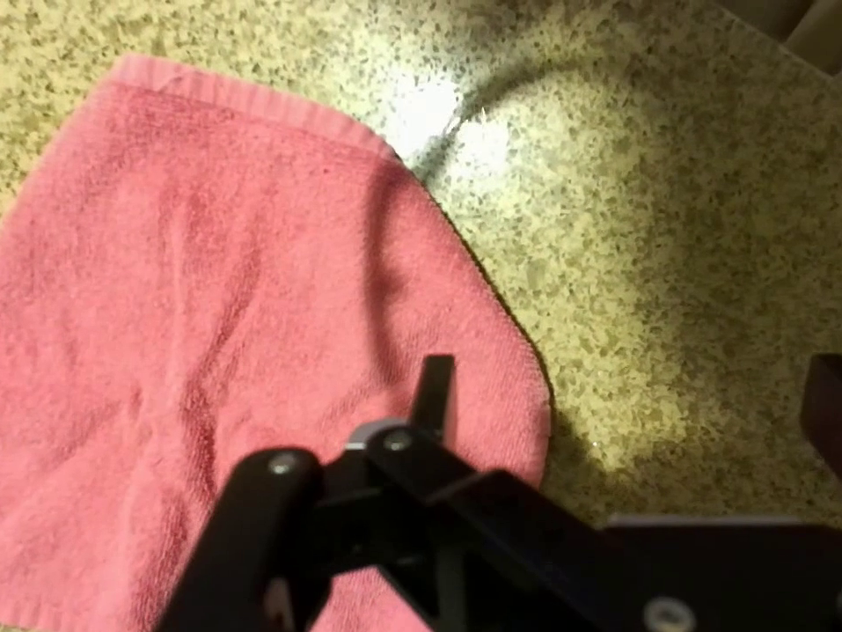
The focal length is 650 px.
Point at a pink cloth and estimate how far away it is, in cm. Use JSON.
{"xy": [223, 282], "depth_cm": 28.4}
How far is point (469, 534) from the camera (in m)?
0.088
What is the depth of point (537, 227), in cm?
27.4
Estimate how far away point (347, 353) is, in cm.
28.1
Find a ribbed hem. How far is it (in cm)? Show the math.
Pixel: (152, 73)
Opposite edges: (115, 63), (381, 138)
Size in pixels = √((381 − 115)² + (138 − 63)²) = 276 px
Real size ≈ 11.4 cm
Depth = focal length × real size ÷ size in pixels = 650 × 11.4 ÷ 276 = 26.8 cm
